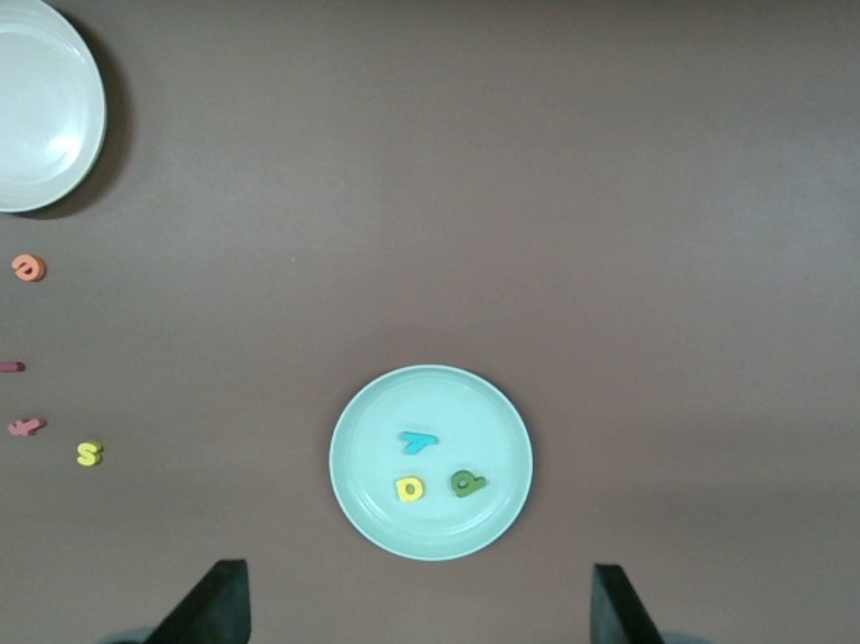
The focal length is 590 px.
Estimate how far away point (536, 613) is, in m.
0.613
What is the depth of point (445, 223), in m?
0.562
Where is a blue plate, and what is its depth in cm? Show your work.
Position in the image: (432, 463)
Opposite edges: (360, 392), (501, 532)
Span in pixels = sqrt((501 - 360)^2 + (532 - 392)^2) = 199 px
Actual span: about 19.8 cm
Distance = focal length * actual span / span in pixels = 590 * 19.8 / 199 = 58.7 cm
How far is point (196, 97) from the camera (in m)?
0.554
